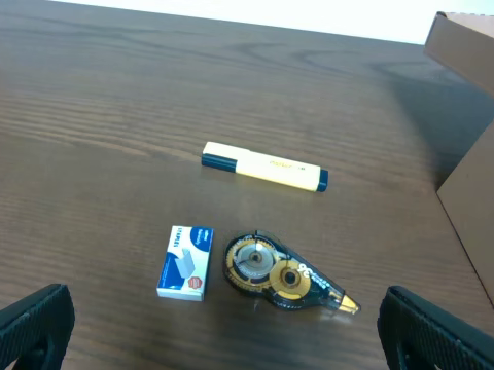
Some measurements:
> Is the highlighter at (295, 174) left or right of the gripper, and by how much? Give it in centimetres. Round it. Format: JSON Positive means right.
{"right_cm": 7}
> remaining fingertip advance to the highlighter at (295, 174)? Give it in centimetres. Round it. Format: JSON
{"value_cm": 20}
